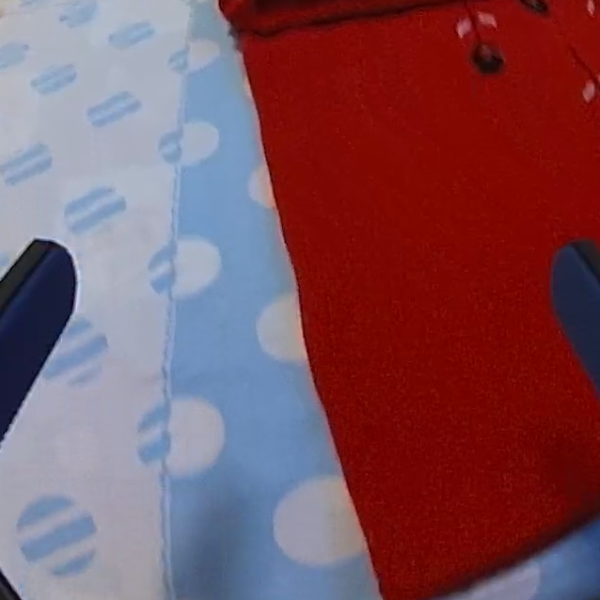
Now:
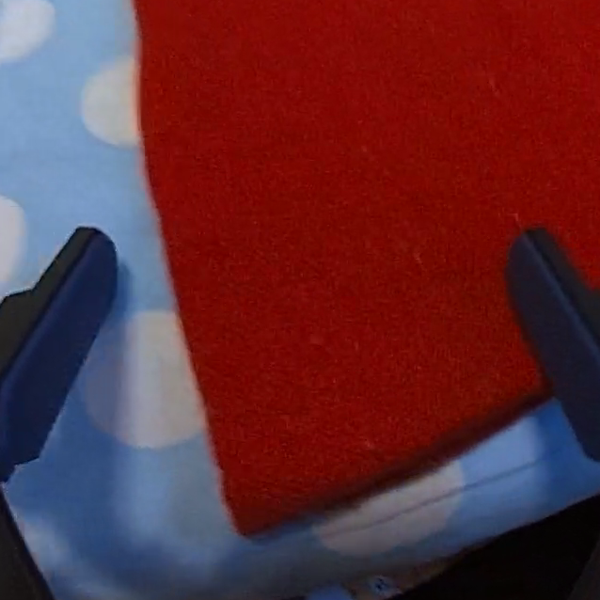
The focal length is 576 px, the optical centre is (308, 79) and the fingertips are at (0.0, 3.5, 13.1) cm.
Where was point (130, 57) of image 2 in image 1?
[290, 295]
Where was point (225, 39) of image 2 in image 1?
[362, 280]
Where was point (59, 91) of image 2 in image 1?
[236, 321]
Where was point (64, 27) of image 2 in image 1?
[231, 268]
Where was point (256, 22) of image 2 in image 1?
[385, 265]
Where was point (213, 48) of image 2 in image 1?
[353, 287]
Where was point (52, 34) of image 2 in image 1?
[221, 273]
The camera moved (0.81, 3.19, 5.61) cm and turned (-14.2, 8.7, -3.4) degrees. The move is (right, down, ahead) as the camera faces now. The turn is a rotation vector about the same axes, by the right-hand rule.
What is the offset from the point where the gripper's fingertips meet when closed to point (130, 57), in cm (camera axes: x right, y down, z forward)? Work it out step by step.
In image 1: (290, 295)
Lens distortion: too large to triangulate
Estimated depth ≈ 15.7 cm
Right of the camera = (x - centre x) * depth / focal length = (130 - 308) * 15.7 / 576 = -4.9 cm
Down from the camera = (y - centre y) * depth / focal length = (57 - 79) * 15.7 / 576 = -0.6 cm
From the fingertips = (right, down, depth) - fingertips = (-4.9, -0.6, 15.7) - (0.0, 3.5, 13.1) = (-4.9, -4.1, 2.6) cm
Between the fingers? no
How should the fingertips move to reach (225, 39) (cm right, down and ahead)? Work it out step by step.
In image 1: (362, 280)
Lens distortion: too large to triangulate
Estimated depth ≈ 15.4 cm
Right of the camera = (x - centre x) * depth / focal length = (225 - 308) * 15.4 / 576 = -2.2 cm
Down from the camera = (y - centre y) * depth / focal length = (39 - 79) * 15.4 / 576 = -1.1 cm
From the fingertips = (right, down, depth) - fingertips = (-2.2, -1.1, 15.4) - (0.0, 3.5, 13.1) = (-2.2, -4.6, 2.3) cm
Between the fingers? no
